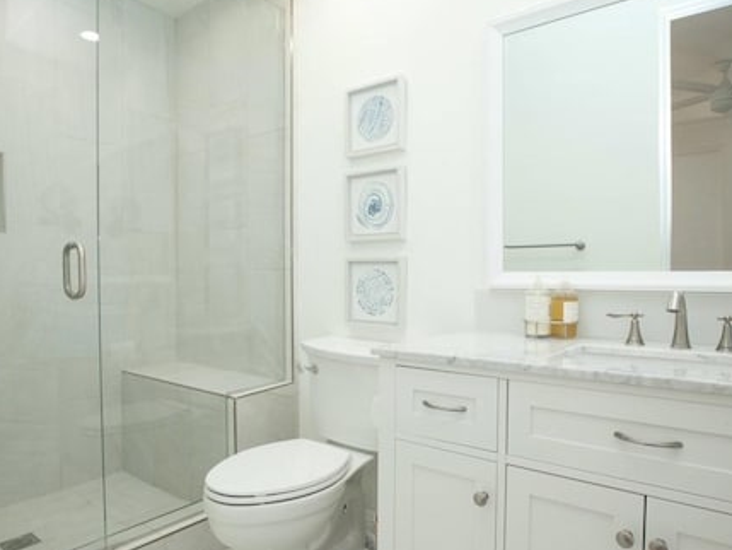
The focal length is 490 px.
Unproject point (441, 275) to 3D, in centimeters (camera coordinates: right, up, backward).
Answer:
(26, 0, -170)

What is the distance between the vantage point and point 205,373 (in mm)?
2225

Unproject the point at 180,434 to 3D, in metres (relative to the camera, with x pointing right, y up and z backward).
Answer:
(-0.78, -0.67, -2.05)

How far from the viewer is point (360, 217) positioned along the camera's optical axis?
6.27ft

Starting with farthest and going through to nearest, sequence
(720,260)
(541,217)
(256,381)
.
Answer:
(256,381) > (541,217) > (720,260)

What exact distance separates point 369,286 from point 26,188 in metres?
1.41

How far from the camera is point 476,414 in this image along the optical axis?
1.09 m

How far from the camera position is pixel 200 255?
2.30 m

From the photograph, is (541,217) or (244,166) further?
(244,166)

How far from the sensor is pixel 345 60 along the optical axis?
200 cm

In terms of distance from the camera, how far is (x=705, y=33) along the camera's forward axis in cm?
127

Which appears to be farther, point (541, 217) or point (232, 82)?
point (232, 82)

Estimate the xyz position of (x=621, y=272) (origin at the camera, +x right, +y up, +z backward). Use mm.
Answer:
(717, 6, -1354)

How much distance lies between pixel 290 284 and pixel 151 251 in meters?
0.65

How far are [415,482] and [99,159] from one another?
5.94 feet

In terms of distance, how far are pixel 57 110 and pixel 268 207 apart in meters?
0.92

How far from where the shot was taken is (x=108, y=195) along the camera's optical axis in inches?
82.1

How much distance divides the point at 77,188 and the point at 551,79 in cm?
184

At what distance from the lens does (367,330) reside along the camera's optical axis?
6.22 feet

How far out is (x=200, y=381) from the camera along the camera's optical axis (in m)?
2.12

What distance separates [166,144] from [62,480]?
1.50m

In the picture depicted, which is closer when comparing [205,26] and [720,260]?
[720,260]

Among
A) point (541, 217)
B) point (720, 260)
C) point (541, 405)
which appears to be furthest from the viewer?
point (541, 217)
